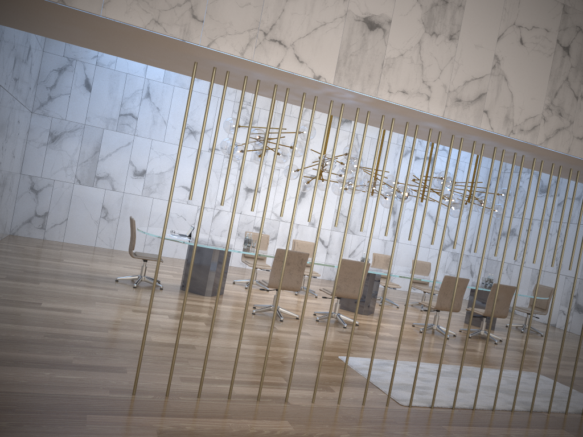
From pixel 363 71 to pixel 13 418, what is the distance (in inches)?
129

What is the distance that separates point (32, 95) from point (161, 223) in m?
3.58

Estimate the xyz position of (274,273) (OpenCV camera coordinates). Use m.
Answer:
(-0.23, 0.77, 7.04)

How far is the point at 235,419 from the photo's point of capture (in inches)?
141

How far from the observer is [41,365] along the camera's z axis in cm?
388

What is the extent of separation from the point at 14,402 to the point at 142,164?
8221mm

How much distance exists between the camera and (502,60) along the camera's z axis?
4.23 m

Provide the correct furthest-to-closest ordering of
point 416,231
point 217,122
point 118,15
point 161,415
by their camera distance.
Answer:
point 416,231 → point 217,122 → point 161,415 → point 118,15

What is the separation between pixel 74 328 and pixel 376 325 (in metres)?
4.68

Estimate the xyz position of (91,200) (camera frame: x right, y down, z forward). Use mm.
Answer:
(-4224, -379, 10656)

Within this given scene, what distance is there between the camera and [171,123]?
1109 cm

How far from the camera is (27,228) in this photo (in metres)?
10.3

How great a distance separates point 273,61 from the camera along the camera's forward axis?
3551mm

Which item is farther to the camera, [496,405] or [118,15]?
[496,405]

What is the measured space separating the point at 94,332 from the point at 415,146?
10297 mm

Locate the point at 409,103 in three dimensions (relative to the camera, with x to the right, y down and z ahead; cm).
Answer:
(93, -90, 395)

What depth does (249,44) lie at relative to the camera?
3.48 metres

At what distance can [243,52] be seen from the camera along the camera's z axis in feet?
11.4

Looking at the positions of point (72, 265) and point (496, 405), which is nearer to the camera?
point (496, 405)

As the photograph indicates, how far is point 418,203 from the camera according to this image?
1346 centimetres

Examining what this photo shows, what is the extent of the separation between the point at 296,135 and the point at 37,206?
8.24 m

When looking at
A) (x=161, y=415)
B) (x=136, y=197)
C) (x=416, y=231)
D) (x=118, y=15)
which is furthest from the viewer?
(x=416, y=231)

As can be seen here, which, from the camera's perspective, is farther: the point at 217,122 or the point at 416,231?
the point at 416,231
